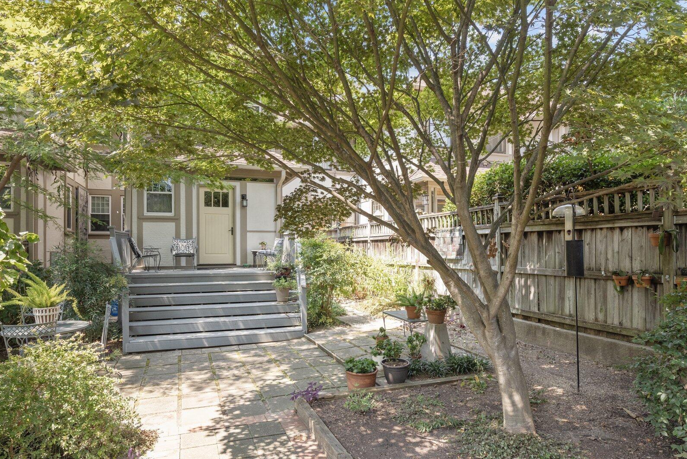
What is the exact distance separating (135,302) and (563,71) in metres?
7.39

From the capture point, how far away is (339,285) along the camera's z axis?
8.73 metres

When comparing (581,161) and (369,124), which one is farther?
(581,161)

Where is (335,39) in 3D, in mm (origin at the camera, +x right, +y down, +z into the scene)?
(-78, -1577, 3434)

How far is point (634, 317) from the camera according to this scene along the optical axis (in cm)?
530

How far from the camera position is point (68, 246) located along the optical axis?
28.3ft

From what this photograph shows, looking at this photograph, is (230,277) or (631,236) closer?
(631,236)

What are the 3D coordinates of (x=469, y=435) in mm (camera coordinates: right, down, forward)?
(1010, 1667, 3471)

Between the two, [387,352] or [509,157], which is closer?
[387,352]

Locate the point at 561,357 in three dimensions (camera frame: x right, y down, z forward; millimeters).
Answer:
(2969, 1765, 5988)

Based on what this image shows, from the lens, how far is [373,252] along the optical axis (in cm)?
1181

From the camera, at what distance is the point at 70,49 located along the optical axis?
2.91 m

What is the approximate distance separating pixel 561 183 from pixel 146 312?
23.9ft

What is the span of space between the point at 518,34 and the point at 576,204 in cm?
248

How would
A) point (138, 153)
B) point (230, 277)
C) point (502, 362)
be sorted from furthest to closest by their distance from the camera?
point (230, 277) → point (138, 153) → point (502, 362)

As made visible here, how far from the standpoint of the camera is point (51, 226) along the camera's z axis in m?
8.59

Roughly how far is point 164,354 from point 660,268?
6.66 metres

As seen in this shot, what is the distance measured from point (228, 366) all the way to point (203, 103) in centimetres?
361

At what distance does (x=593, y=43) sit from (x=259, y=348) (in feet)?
19.6

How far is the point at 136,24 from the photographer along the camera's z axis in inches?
113

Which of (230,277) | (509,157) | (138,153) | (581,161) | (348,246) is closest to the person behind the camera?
(138,153)

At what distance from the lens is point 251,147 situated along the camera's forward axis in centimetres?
438

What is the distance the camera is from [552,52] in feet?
14.8
